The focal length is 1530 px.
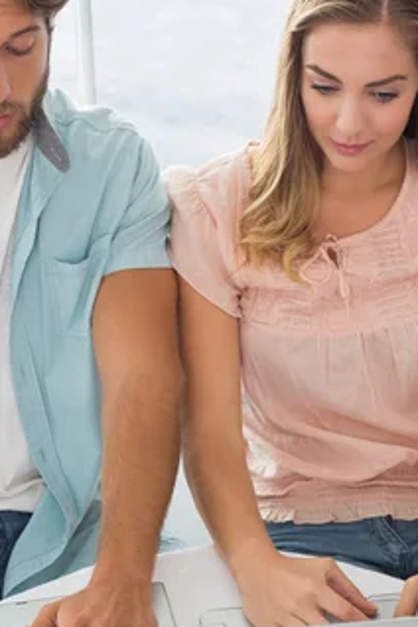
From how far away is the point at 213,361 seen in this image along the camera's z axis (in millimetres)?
1757

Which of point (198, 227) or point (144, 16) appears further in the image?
point (144, 16)

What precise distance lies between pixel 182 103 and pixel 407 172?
136 inches

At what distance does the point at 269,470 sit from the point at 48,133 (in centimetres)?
49

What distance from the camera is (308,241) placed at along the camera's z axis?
1.80 m

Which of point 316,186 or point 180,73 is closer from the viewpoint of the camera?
point 316,186

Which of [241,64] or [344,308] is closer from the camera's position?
[344,308]

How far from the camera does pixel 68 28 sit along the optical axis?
15.8ft

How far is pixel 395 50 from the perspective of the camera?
5.62 ft

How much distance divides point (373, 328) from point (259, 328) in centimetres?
14

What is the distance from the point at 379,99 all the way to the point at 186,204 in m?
0.26

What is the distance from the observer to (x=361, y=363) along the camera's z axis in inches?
71.5

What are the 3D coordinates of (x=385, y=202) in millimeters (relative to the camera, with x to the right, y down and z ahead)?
(211, -133, 1842)

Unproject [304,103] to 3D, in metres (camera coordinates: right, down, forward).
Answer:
(0.11, -0.24, 1.76)

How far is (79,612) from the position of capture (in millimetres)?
1411

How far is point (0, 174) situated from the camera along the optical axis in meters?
1.80

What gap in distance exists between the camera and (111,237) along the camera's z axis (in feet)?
5.90

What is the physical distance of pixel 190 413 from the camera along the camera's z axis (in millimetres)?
1765

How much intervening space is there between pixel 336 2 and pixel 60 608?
0.73 meters

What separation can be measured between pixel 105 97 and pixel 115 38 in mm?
362

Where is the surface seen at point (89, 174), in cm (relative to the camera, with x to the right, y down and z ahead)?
(-14, -16, 181)
